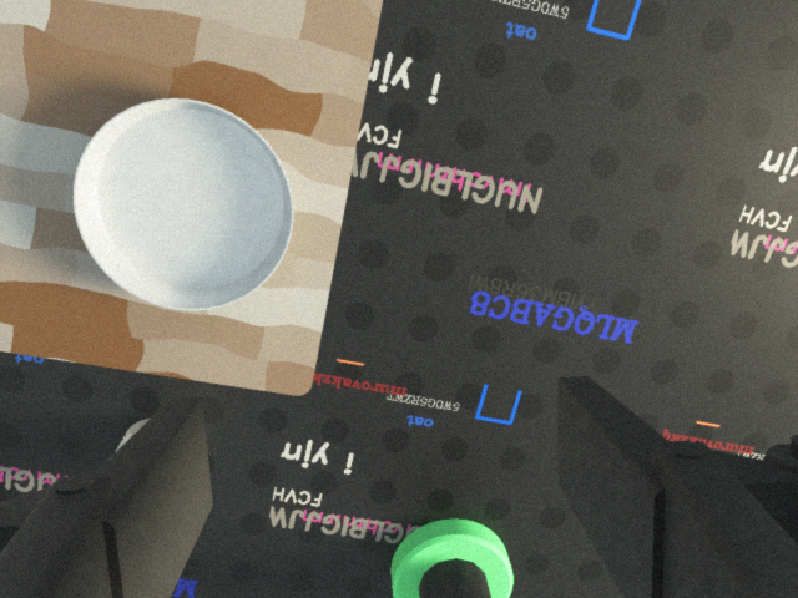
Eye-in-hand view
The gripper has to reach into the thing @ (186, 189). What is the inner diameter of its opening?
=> about 0.124m
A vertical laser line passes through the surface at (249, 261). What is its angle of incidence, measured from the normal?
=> about 1 degree
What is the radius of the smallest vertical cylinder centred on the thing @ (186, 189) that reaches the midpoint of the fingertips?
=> about 0.105m
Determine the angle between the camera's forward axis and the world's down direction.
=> about 20 degrees
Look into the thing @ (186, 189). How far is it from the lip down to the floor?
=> about 0.020m
